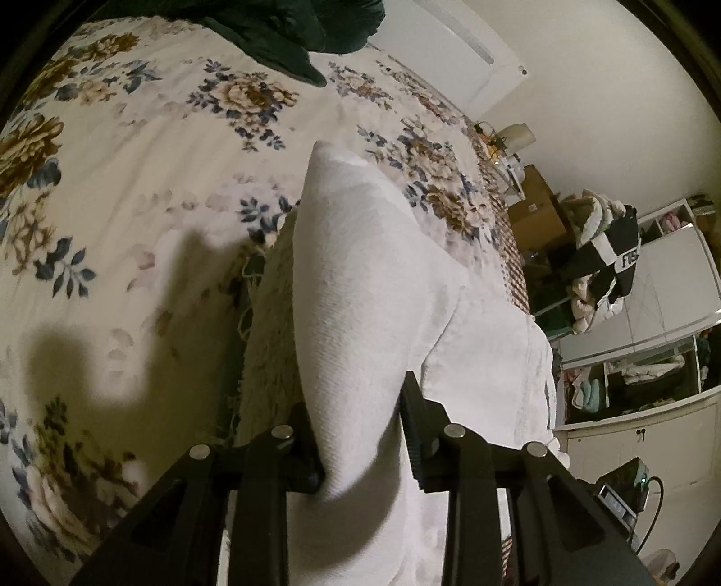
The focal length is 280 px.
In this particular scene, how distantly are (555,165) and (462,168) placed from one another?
4.570ft

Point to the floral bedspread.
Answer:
(135, 149)

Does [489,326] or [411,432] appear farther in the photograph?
[489,326]

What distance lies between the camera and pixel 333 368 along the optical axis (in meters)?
0.092

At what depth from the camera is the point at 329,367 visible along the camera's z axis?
0.303 ft

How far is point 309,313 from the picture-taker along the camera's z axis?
10.3 cm

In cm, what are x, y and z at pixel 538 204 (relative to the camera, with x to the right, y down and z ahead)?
(110.4, -63.7, 140.6)

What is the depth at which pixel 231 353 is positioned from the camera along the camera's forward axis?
0.237m

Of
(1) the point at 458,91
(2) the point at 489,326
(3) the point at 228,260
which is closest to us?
(2) the point at 489,326

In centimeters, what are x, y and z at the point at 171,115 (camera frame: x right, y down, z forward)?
(-26.2, -26.2, 24.2)

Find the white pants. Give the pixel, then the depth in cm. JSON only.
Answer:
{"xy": [356, 289], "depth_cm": 10.7}

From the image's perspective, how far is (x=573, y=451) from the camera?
2104mm

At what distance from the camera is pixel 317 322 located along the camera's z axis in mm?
101

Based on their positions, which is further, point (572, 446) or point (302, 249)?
point (572, 446)

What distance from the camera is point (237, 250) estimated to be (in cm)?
26.7

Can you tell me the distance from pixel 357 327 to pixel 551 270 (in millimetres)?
1941

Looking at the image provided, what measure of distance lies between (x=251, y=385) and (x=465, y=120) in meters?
1.431

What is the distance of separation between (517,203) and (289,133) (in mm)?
1683

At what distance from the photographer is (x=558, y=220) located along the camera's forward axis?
1376mm
